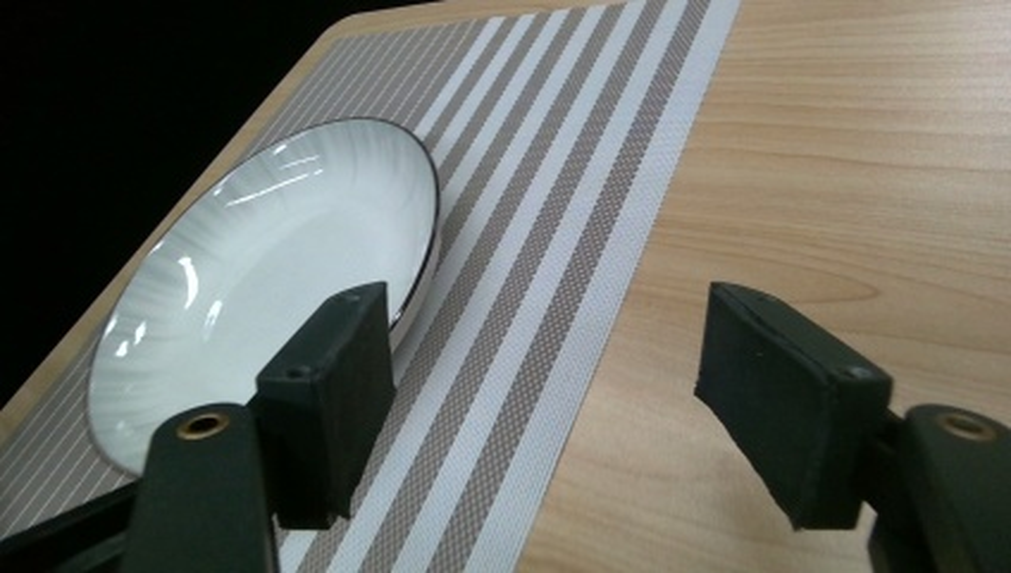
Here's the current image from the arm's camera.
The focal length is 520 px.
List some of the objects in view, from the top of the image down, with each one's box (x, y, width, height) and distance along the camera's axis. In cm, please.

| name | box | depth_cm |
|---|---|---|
| striped placemat | [0, 0, 737, 571] | 24.0 |
| white oval plate | [88, 119, 351, 356] | 27.1 |

